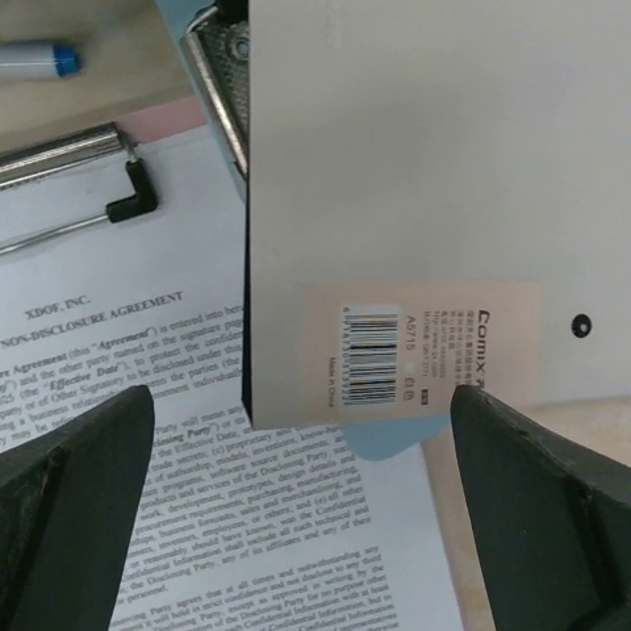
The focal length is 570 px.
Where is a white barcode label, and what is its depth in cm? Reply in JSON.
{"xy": [368, 321], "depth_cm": 16.6}
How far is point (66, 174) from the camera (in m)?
0.170
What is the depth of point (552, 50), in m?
0.173
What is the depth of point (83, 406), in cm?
19.1
